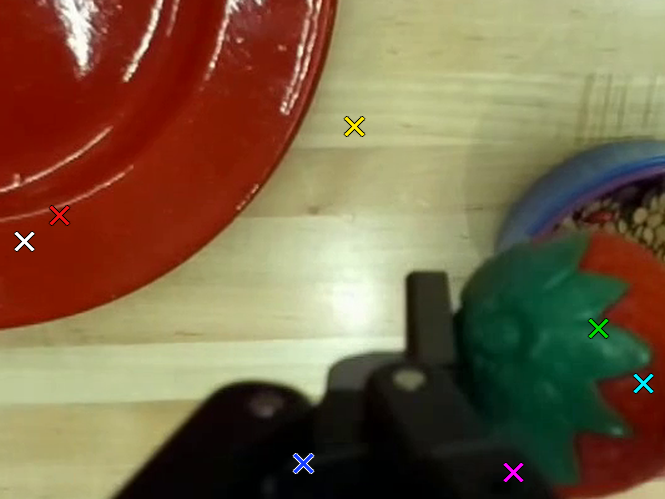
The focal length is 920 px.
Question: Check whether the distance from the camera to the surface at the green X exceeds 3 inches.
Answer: yes

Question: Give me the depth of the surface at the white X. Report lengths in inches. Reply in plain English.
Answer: Roughly 12.5 inches from the viewpoint.

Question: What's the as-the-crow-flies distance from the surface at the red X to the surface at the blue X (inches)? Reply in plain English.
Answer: Looks like 8.8 inches.

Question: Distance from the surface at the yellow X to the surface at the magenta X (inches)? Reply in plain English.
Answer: Approximately 8.9 inches.

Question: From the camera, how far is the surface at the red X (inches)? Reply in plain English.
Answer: 12.4 inches.

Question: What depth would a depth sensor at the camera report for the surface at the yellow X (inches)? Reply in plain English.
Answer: Estimated at 12.3 inches.

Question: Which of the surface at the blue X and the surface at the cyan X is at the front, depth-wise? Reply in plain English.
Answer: The surface at the blue X is closer to the camera.

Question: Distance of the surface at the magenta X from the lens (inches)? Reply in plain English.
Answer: The camera is 3.8 inches from the surface at the magenta X.

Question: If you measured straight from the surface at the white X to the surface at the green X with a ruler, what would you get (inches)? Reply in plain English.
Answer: Somewhere around 9.0 inches.

